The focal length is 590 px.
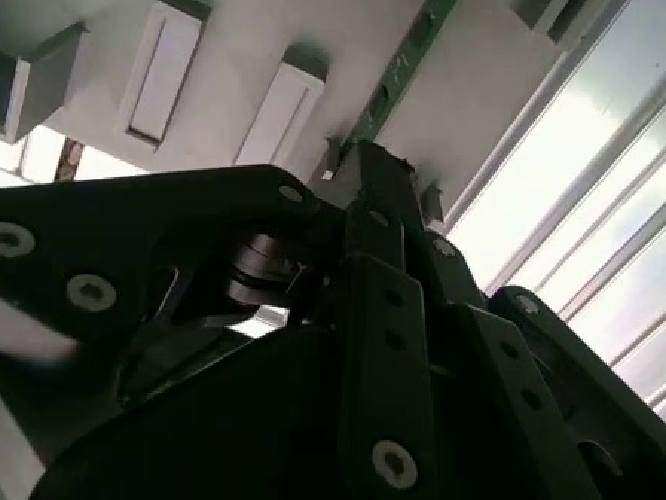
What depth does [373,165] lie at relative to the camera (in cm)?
15.6

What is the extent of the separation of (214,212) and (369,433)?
4.8 cm

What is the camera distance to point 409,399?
7.7cm

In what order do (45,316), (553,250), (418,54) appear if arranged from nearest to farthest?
1. (45,316)
2. (418,54)
3. (553,250)

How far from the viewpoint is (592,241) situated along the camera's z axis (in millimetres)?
264

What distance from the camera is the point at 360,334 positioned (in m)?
0.084

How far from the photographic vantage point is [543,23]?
181 millimetres

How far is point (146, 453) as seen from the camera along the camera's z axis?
0.064 m

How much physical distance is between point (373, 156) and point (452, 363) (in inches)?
3.01

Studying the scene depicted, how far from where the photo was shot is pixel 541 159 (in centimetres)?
24.2

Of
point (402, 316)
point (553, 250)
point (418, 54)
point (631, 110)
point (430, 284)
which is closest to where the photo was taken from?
point (402, 316)

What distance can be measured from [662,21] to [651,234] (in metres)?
0.095

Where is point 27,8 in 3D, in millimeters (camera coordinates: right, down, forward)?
(-113, -89, 210)

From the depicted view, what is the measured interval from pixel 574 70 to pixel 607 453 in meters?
0.162

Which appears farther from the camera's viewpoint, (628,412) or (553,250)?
(553,250)

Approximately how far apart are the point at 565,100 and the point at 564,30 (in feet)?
0.156

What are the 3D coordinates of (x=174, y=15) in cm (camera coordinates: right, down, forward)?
(-5.4, -8.0, 19.7)

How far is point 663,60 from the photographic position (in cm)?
21.5

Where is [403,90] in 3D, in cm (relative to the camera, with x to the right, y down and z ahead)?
(2.5, -5.7, 20.5)

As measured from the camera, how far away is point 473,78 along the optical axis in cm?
21.6

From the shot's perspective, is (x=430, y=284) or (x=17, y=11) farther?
(x=17, y=11)

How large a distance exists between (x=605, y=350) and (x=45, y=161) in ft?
0.930

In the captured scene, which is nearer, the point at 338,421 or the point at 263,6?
the point at 338,421
